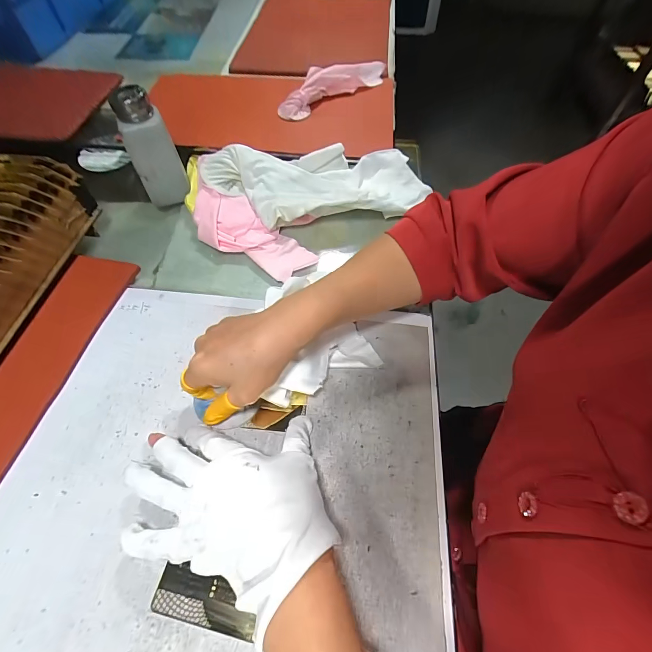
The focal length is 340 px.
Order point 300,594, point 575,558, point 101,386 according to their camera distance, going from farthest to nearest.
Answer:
1. point 101,386
2. point 300,594
3. point 575,558

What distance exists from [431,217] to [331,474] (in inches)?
9.34

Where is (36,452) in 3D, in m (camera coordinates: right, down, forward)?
(-0.248, 0.108, 0.288)

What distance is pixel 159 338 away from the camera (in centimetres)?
34.7

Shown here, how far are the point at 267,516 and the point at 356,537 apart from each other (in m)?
0.087

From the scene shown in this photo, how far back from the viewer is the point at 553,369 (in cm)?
19.5

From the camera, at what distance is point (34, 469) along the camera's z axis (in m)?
0.281

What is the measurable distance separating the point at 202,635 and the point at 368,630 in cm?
11.2

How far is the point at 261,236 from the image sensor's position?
41.5 centimetres

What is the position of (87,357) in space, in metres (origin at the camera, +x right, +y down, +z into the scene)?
(-0.237, 0.031, 0.335)

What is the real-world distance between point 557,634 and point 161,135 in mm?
529

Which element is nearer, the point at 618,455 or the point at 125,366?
the point at 618,455

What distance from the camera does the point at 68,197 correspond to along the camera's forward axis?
1.252 ft

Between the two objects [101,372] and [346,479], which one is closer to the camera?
[346,479]

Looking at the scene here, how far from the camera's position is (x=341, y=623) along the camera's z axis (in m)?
0.178

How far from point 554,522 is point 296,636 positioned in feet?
0.460

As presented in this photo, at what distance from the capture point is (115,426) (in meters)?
0.299

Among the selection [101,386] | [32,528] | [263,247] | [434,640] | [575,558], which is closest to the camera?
[575,558]

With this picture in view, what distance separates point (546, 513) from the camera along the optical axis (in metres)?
0.165

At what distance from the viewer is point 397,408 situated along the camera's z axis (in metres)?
0.305

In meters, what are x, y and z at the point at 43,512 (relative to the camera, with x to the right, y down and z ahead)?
(-0.222, 0.146, 0.265)

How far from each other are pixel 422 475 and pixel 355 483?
0.183 ft

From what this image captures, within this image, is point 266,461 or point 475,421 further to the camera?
point 475,421
